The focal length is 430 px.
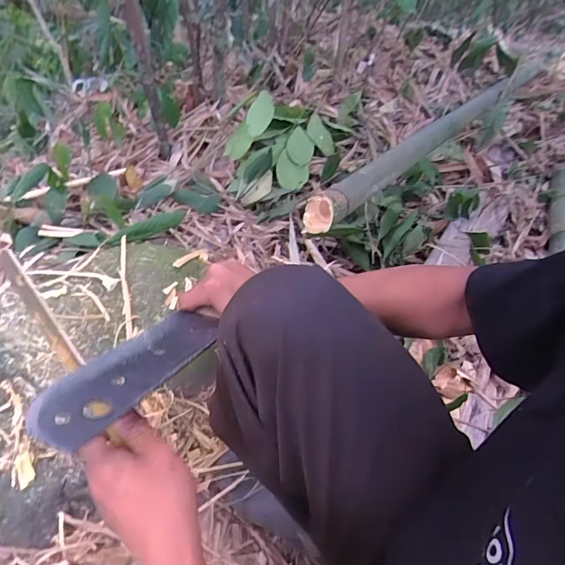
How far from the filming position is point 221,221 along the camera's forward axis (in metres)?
1.11

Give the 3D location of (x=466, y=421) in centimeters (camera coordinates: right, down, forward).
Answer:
(32.2, 24.3, 74.6)

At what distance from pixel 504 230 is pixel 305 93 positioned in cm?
82.1

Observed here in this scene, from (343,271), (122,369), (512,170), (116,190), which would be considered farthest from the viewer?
(512,170)

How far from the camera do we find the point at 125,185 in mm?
1163

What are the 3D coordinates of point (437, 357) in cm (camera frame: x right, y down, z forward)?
(25.9, 12.6, 71.1)

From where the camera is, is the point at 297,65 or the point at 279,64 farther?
the point at 297,65

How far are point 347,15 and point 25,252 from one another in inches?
57.18

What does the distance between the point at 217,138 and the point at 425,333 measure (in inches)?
43.16

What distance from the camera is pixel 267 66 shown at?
149.5 centimetres

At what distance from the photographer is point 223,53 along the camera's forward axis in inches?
56.15

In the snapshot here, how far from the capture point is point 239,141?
1.26 m

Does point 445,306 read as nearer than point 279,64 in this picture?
Yes

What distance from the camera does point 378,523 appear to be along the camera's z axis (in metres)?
0.39

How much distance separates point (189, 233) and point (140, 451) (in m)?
0.79

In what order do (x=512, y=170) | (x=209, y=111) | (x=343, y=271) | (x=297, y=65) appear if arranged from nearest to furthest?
(x=343, y=271) < (x=512, y=170) < (x=209, y=111) < (x=297, y=65)

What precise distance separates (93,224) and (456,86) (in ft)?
4.72

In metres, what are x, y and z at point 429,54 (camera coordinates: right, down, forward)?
(0.637, -0.985, 1.843)

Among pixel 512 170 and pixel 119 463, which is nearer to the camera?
pixel 119 463

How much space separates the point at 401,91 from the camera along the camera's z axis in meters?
1.60

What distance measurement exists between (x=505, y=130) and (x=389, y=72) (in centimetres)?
52.3

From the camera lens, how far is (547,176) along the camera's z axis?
1322 mm

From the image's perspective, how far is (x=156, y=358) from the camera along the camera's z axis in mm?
379
